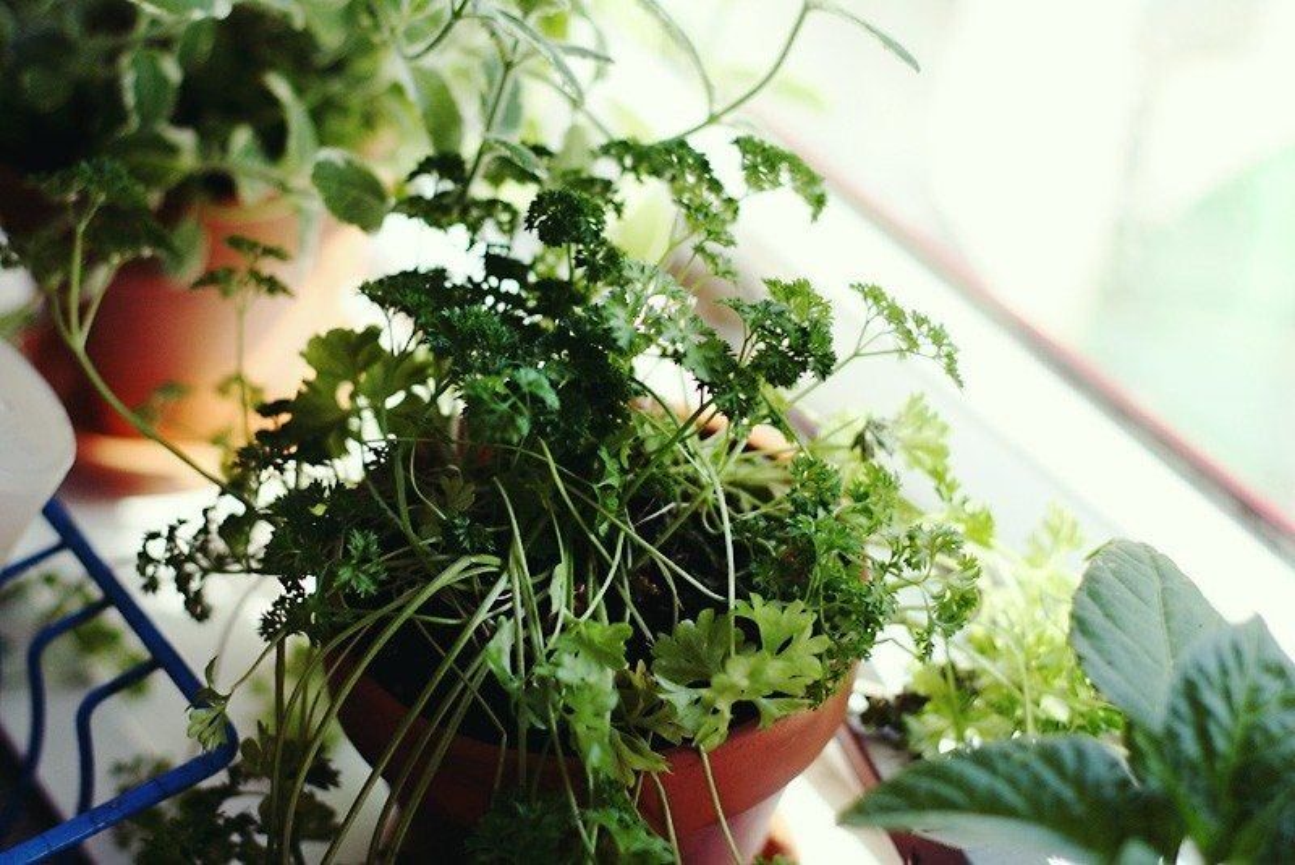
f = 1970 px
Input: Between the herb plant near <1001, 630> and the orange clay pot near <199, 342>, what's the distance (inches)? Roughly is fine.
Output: 15 inches
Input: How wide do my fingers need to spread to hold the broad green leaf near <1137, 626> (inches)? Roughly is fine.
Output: 2 inches
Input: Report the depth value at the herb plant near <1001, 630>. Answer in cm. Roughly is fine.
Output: 70 centimeters
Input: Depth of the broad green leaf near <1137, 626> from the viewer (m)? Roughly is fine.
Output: 0.57 meters
